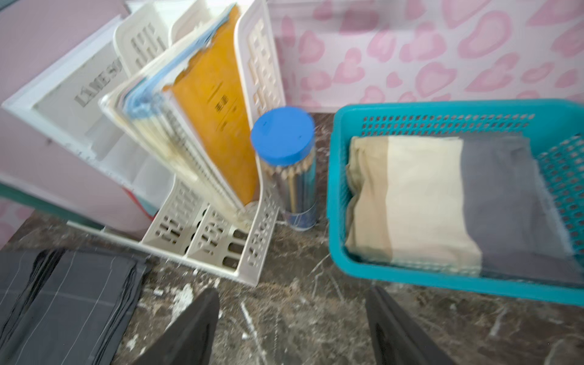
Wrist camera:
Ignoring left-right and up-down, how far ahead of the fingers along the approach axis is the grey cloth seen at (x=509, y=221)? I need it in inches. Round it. 7 in
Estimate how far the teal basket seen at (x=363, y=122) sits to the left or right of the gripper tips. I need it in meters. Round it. 0.13 m to the right
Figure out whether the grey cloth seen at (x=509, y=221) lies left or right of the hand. Right
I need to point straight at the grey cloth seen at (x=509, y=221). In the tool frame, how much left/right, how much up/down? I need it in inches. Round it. 12 in to the right, 3 in down
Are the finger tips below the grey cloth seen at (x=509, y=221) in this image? Yes
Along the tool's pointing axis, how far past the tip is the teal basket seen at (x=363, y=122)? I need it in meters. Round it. 0.31 m
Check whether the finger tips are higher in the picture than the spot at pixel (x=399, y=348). Yes
